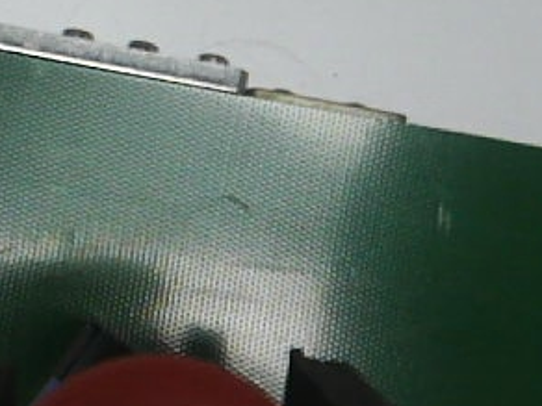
### camera to the spot at pixel (338,121) distance pls
A: 9.4 cm
B: 35.4 cm
C: 4.9 cm
D: 18.3 cm
D

### What is the depth value of the green belt at (477,293)?
A: 38.5 cm
B: 80.9 cm
C: 8.7 cm
D: 18.4 cm
D

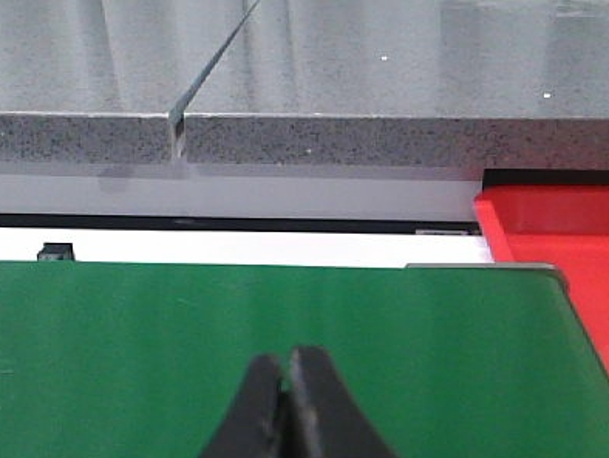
### camera to the spot at pixel (595,123) distance pls
A: 111.9 cm
B: 164.1 cm
C: 76.3 cm
D: 52.0 cm
D

### What is the depth value of the spot at pixel (155,311)?
A: 17.4 cm
B: 35.6 cm
B

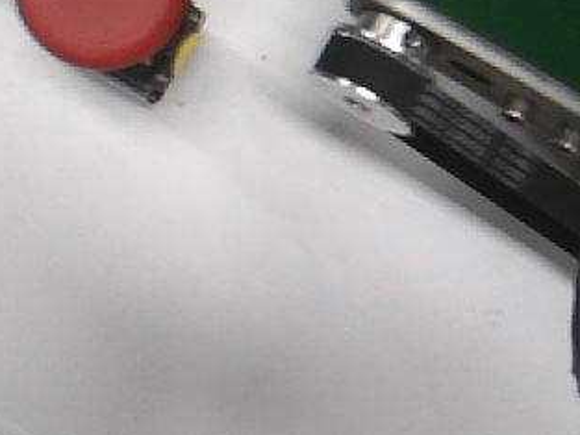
### camera to the white table at (221,282) distance pls
A: 115.9 cm
B: 240.8 cm
C: 55.8 cm
D: 26.9 cm
D

### What is the depth value of the spot at pixel (104,384)?
A: 18.5 cm
B: 38.0 cm
C: 26.5 cm
C

